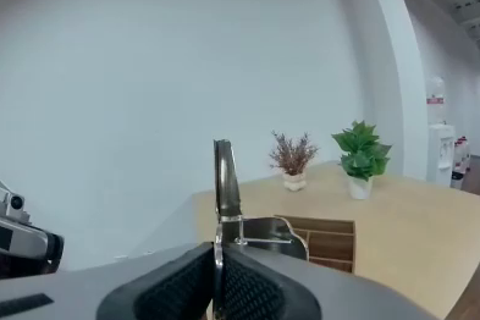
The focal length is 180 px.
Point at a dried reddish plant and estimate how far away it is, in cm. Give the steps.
Pixel: (290, 155)
Edges: (271, 152), (314, 155)
Size in pixels = sqrt((314 - 271)^2 + (155 - 152)^2) = 43 px
True size: about 19.6 cm
Depth = focal length * true size / size in pixels = 180 * 19.6 / 43 = 82.0 cm
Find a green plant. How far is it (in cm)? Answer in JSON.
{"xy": [365, 158], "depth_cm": 54.3}
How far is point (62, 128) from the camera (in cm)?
85.6
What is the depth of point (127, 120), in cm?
91.8
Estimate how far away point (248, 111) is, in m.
1.03
